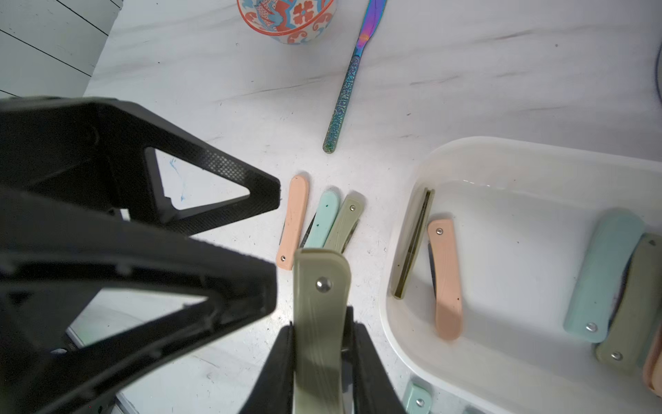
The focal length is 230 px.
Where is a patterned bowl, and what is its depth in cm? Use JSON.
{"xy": [290, 18], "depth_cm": 28.4}
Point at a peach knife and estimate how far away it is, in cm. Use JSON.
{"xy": [445, 280], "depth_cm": 20.9}
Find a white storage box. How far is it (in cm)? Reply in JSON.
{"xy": [502, 157], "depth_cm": 17.4}
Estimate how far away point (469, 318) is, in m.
0.209
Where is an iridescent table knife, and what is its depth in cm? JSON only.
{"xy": [349, 78], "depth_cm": 26.0}
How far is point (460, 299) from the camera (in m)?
0.204
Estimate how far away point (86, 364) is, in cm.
6.6
